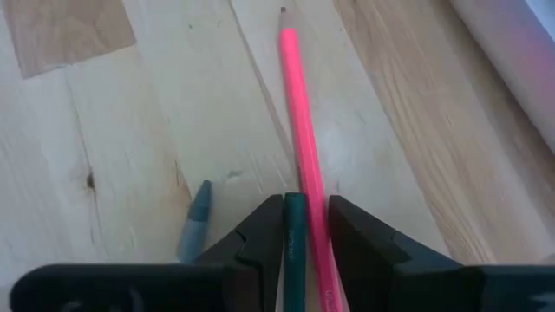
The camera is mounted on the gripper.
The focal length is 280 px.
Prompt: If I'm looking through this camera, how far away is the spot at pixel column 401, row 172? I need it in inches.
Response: 4.5

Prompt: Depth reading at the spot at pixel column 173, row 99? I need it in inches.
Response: 4.4

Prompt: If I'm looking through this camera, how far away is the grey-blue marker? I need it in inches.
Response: 4.1

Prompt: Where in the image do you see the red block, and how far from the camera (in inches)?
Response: Not in view

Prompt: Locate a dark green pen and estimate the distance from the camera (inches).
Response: column 295, row 233, 4.1 in

